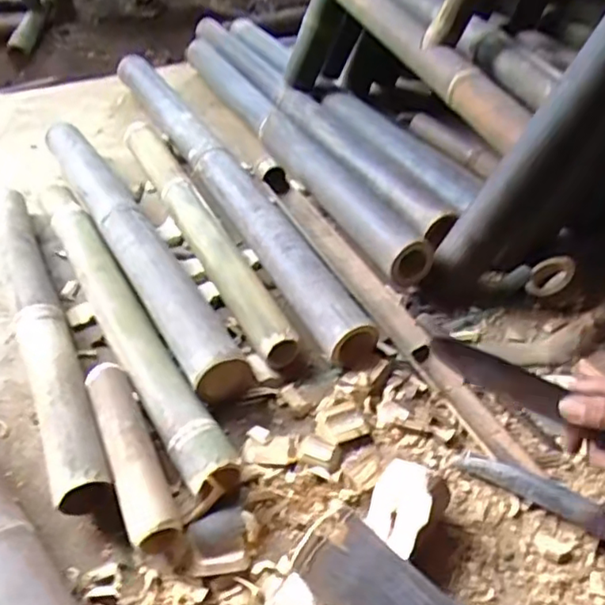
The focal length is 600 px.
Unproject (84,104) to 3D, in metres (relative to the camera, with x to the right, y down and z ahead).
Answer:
(-0.536, -0.485, 1.484)

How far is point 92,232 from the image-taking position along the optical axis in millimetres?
918

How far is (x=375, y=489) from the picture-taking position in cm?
64.1

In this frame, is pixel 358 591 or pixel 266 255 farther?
pixel 266 255

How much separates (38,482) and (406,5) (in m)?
1.009

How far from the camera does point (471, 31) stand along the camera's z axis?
90.4 centimetres

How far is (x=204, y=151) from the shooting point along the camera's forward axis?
1081 millimetres

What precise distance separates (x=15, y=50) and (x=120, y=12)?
2.090 feet

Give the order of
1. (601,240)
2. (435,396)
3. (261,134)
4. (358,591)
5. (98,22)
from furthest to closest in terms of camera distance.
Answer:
(98,22)
(261,134)
(601,240)
(435,396)
(358,591)

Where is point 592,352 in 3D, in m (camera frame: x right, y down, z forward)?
(0.366, 0.063, 0.761)

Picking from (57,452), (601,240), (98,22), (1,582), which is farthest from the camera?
(98,22)

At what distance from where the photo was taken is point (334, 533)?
1.669 feet

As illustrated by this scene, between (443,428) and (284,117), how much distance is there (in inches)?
29.10

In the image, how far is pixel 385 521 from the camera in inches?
24.41

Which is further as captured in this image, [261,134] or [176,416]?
[261,134]

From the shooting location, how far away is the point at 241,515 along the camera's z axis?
0.624 m

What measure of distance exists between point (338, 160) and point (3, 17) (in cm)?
178.4

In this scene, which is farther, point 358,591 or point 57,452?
point 57,452

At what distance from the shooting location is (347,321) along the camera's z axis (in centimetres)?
74.6

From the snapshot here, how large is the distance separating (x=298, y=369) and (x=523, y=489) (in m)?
0.312

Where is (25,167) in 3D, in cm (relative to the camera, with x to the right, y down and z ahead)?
(-54.8, -26.7, 119.6)

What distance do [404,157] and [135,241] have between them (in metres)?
0.476

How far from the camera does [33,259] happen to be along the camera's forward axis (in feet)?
2.890
